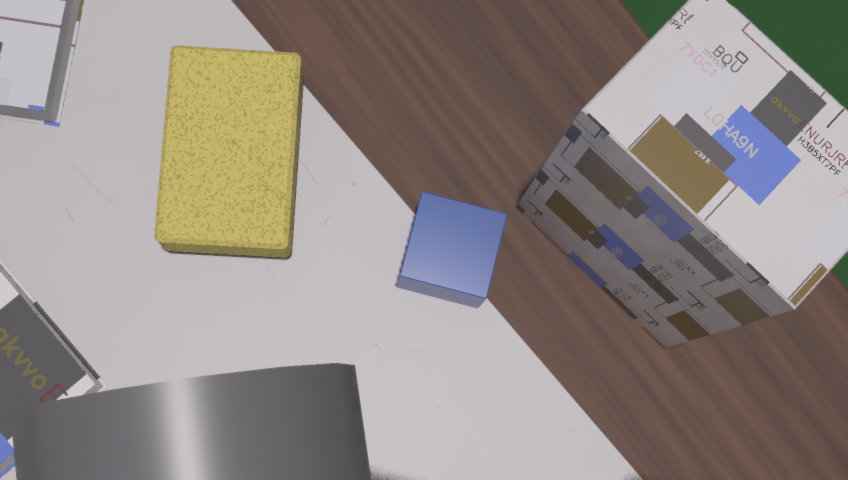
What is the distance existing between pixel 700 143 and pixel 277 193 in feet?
0.659

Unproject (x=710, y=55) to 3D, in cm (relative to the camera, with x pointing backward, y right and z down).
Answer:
(-39.9, 9.6, -6.2)

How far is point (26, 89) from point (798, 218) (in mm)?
335

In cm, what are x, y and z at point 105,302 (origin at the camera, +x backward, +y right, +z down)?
(-54.3, -14.5, 2.8)

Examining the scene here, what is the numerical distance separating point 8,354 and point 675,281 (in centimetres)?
28.1

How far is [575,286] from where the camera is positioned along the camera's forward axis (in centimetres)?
55.6

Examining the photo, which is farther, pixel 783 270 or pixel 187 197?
pixel 187 197

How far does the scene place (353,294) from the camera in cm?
54.9

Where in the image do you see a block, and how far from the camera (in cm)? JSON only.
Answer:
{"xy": [452, 250], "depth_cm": 51.6}

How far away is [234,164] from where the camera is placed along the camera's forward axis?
522 mm

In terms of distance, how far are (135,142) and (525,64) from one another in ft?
0.617

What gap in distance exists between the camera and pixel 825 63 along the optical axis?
1588 mm

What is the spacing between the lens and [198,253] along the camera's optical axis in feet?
1.783

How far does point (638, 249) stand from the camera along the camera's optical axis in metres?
0.465

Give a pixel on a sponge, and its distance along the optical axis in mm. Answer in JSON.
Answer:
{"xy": [230, 153], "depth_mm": 522}

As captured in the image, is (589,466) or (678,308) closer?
(678,308)

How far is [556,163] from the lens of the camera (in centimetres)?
46.0

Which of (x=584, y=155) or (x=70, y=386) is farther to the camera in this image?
(x=70, y=386)

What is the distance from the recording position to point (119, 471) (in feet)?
0.715
